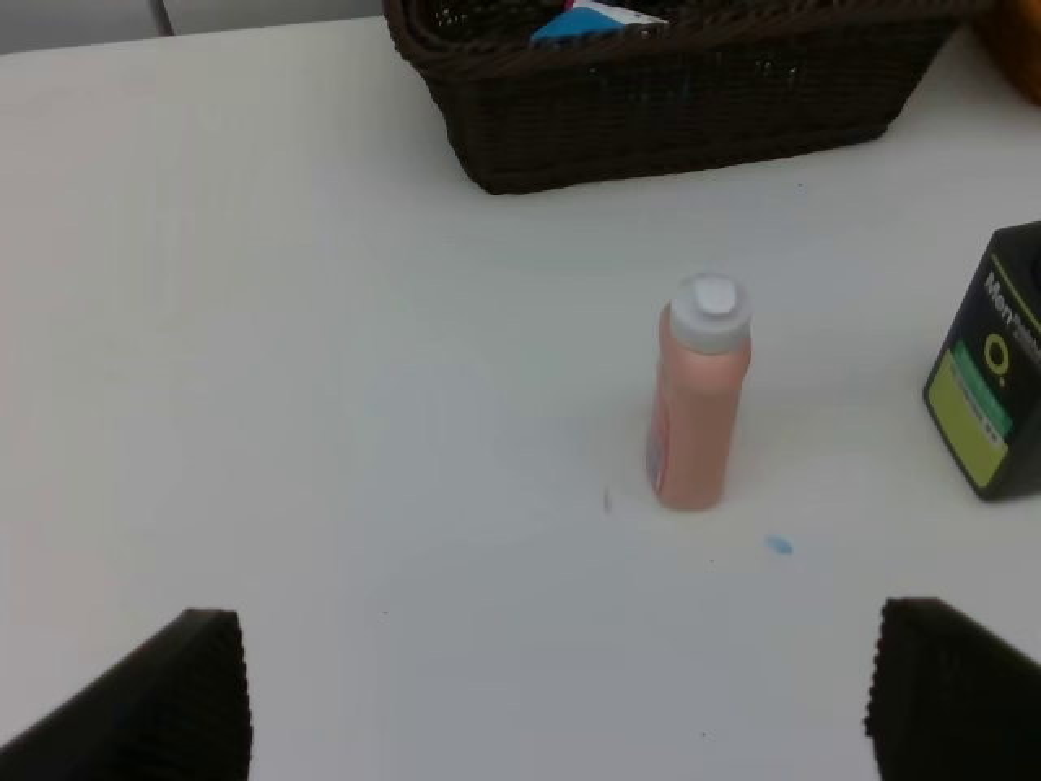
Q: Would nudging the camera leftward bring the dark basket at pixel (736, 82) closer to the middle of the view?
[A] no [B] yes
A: A
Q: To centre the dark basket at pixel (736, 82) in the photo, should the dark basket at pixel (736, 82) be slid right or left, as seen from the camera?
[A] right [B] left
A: B
